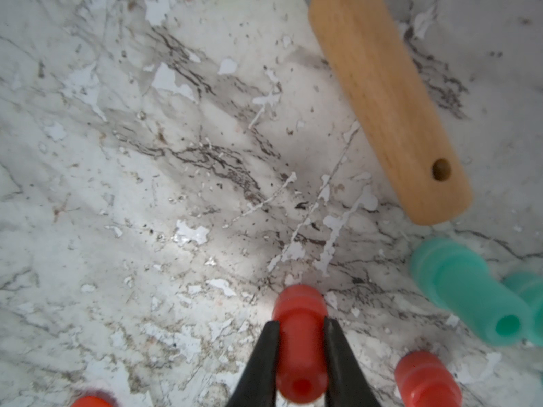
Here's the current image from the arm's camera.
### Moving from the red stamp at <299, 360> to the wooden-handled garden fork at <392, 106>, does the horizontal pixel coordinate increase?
yes

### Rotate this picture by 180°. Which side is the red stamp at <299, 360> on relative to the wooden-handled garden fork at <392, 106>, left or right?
right

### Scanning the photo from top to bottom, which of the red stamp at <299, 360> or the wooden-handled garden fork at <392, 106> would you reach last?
the red stamp

